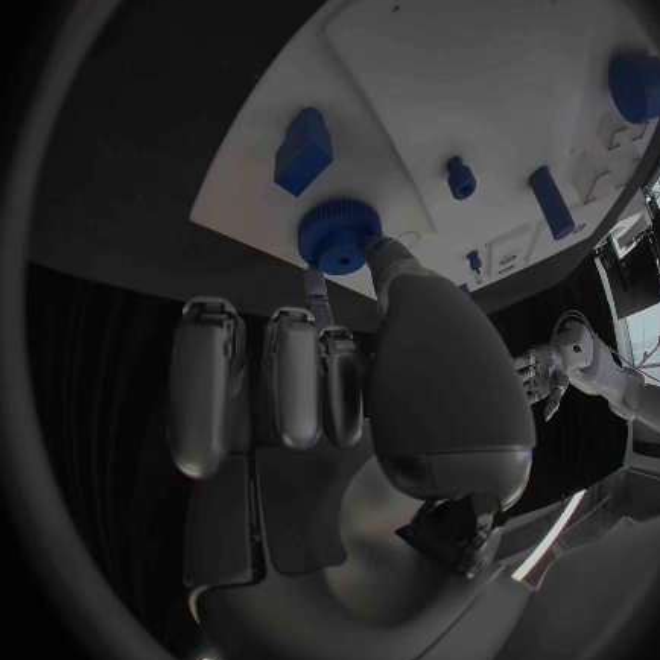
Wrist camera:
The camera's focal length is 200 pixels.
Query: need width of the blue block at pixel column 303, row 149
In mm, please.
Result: 26 millimeters
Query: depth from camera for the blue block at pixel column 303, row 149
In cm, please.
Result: 6.2 centimeters
